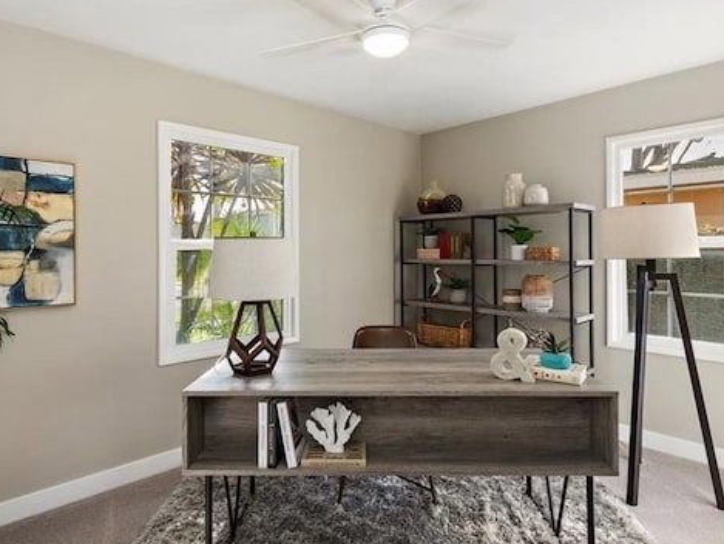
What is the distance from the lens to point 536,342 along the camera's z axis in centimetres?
346

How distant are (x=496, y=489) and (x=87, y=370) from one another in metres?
2.32

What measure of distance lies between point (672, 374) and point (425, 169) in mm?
2637

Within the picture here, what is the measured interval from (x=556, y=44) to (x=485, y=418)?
2.06m

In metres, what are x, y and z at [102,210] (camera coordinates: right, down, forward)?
(-1.46, -0.35, 2.72)

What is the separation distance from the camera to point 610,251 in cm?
256

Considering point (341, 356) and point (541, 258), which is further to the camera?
point (541, 258)

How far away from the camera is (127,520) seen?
2427mm

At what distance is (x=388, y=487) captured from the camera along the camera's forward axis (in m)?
2.61

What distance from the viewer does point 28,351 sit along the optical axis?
247 cm

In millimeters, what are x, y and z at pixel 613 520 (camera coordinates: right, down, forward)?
(1211, 1190, 2318)

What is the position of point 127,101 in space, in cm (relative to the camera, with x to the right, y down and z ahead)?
(-137, -100, 280)

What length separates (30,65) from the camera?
96.7 inches

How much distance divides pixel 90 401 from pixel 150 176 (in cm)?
133

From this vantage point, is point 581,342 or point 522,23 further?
point 581,342

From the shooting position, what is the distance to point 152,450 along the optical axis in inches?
117

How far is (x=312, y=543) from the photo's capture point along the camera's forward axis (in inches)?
84.4

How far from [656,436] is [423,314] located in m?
2.01

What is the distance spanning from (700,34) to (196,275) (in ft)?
10.7

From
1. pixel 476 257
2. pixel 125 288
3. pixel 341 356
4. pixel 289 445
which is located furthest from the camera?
pixel 476 257

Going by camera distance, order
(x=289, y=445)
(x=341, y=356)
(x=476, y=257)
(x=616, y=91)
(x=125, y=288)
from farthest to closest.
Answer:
(x=476, y=257) > (x=616, y=91) > (x=125, y=288) > (x=341, y=356) > (x=289, y=445)

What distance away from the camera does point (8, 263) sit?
2388 mm
